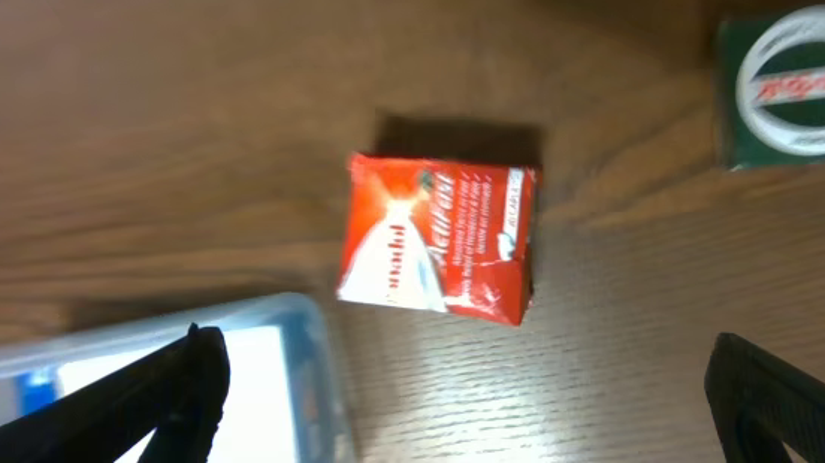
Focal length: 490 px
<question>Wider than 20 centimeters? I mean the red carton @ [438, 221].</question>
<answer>nope</answer>
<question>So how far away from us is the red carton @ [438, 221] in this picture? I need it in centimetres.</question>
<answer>21.4 centimeters</answer>
